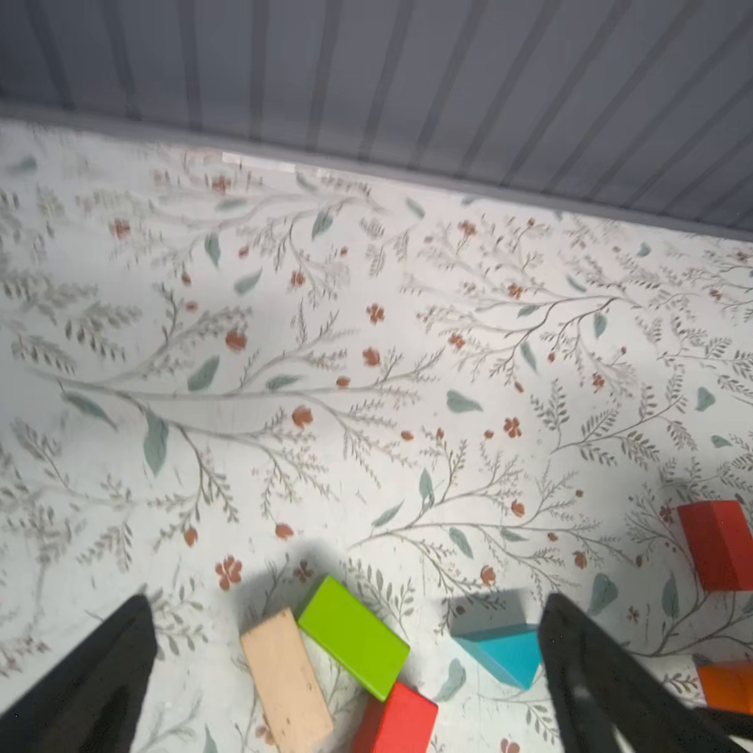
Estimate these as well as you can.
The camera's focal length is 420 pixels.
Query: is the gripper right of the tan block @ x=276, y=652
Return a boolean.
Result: True
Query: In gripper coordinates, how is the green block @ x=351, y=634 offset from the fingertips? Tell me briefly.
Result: Roughly 0.1 inches right, 5.2 inches down and 3.3 inches forward.
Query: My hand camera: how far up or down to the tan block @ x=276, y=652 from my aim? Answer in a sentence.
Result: Nudge it 5.2 inches down.
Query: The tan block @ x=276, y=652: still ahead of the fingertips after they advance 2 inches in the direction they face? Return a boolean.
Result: True
